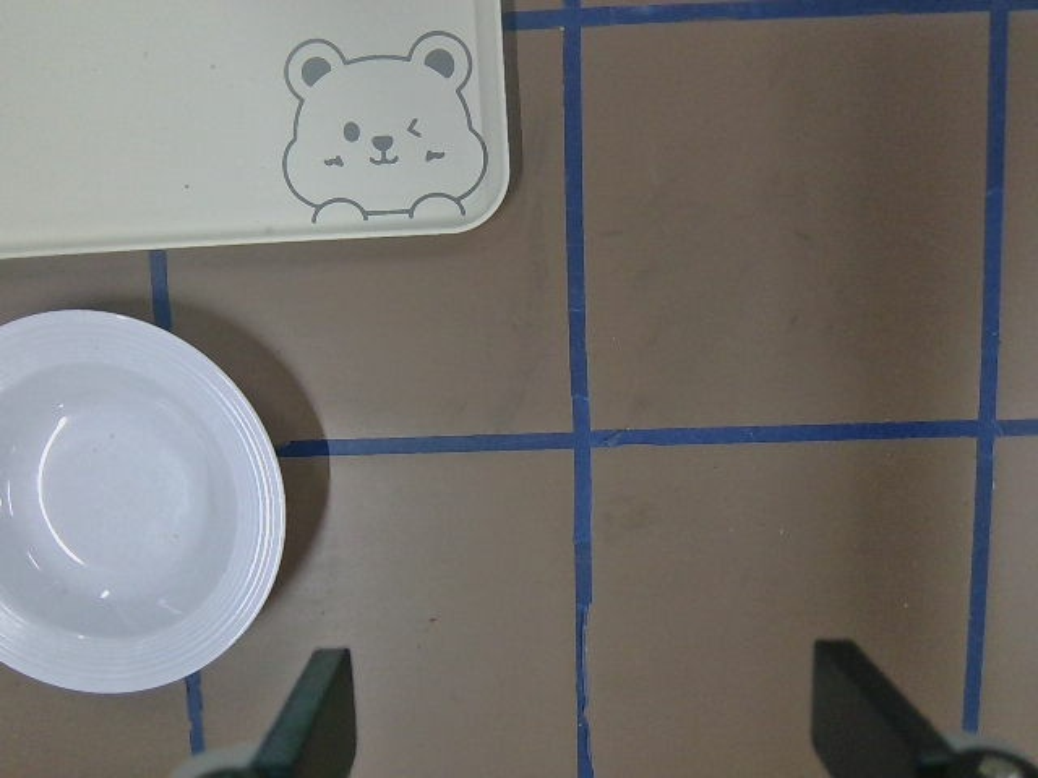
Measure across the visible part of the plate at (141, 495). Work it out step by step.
True size ≈ 21.5 cm
Opposite edges: (142, 323), (142, 688)
Apparent size = 688 - 323 = 365 px
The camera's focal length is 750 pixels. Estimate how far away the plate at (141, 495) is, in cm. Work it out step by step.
Depth = focal length · true size / apparent size = 750 · 21.5 / 365 = 44.2 cm
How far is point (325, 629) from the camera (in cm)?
46.1
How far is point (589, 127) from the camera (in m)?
0.422
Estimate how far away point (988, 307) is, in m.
0.429
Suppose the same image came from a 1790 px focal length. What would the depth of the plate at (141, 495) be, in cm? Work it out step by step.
Depth = focal length · true size / apparent size = 1790 · 21.5 / 365 = 105.4 cm
